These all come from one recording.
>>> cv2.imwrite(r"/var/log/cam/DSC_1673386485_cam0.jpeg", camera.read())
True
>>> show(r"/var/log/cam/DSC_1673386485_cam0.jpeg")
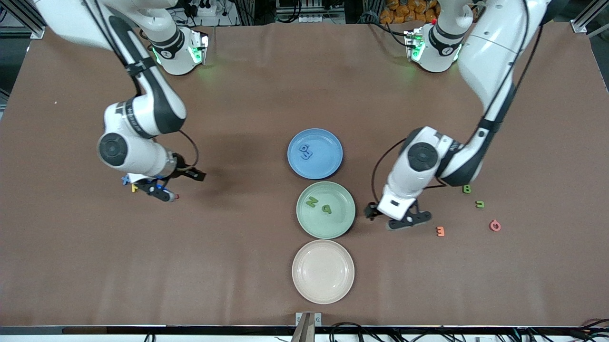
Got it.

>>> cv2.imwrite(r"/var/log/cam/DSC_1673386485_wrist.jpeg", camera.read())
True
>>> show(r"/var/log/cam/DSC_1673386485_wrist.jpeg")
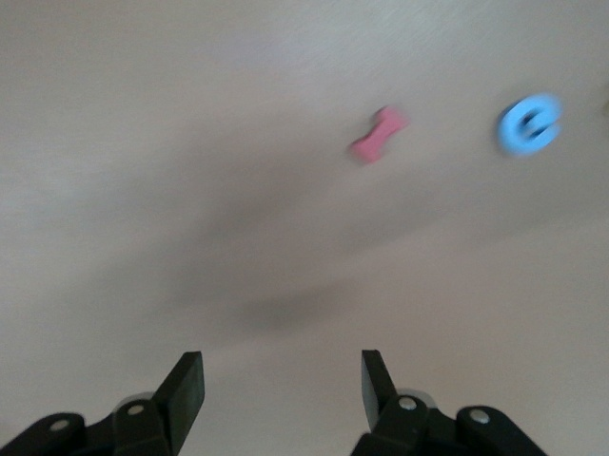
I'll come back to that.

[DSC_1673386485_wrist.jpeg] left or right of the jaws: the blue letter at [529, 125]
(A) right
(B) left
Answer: (A) right
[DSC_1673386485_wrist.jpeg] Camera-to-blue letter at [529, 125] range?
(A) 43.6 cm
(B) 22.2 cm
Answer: (B) 22.2 cm
